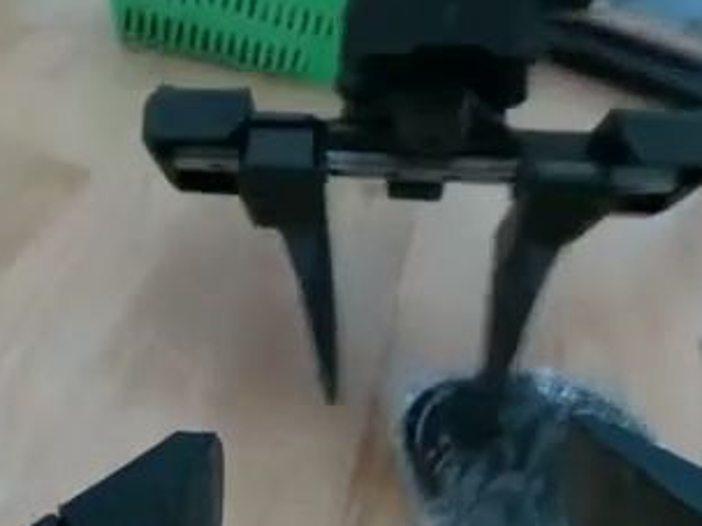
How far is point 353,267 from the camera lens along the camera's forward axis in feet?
1.049

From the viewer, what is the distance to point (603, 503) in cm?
9.1

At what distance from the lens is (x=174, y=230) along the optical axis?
1.008 ft

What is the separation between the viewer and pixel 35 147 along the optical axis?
32.4cm

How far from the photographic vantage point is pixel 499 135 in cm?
24.4

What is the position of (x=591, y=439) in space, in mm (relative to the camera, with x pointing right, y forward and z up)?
(31, 97, -23)

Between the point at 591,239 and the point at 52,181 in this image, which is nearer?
the point at 52,181

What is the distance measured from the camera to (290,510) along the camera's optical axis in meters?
0.225

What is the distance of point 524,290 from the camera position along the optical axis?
24.4cm

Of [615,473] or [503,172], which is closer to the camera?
[615,473]

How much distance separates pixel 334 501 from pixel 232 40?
27.1 cm

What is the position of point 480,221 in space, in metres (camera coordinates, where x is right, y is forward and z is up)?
(0.063, 0.372, 0.020)

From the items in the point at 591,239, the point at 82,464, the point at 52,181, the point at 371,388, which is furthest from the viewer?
the point at 591,239

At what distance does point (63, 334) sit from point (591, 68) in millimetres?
426

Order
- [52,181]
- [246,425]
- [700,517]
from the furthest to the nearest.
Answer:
[52,181]
[246,425]
[700,517]

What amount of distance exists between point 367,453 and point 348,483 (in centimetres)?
1.4

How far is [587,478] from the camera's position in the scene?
9.7 centimetres

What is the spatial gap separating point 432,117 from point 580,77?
34.6 cm

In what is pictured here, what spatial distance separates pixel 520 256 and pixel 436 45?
0.074 m

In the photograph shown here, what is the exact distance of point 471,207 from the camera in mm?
379

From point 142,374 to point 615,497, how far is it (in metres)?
0.189

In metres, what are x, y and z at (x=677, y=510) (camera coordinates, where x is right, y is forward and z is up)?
(0.034, 0.077, -0.026)

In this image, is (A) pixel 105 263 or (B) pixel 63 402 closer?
(B) pixel 63 402
